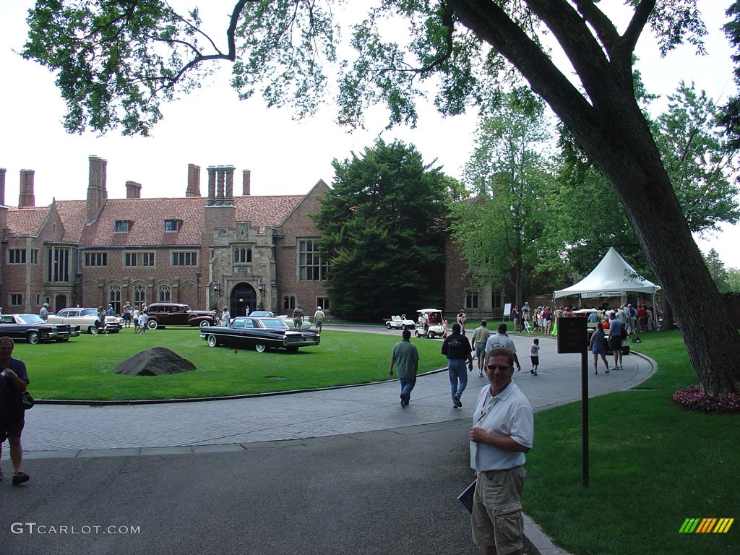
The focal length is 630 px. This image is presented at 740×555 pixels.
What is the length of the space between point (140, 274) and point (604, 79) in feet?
183

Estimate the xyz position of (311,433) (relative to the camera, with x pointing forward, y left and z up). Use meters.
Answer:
(10.84, 0.99, -2.66)

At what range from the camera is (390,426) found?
11555 millimetres

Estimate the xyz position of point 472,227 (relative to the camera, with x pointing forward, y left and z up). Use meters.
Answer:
(47.69, -7.74, 3.72)

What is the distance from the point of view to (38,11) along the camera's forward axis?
491 inches

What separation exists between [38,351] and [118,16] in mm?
15071

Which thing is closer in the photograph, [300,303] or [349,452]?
[349,452]

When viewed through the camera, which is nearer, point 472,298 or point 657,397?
point 657,397

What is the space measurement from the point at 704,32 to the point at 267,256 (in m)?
46.2

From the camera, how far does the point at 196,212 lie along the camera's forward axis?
204 ft

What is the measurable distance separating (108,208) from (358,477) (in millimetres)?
62224

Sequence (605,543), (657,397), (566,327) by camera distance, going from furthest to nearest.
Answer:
(657,397), (566,327), (605,543)

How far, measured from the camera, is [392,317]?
4684 centimetres

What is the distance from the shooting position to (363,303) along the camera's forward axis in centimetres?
5106

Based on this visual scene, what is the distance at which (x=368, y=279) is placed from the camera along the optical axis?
165 ft

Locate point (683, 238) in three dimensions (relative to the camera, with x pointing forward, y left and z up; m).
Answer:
(10.09, -4.98, 0.61)

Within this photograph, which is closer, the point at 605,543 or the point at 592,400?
the point at 605,543

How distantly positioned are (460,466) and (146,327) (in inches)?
1415

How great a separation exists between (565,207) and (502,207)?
11671 mm

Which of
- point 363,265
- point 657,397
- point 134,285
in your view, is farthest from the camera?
point 134,285

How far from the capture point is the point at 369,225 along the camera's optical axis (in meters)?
49.7

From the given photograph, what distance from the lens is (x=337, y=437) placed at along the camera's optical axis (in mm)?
10508

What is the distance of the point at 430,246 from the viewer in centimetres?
5200
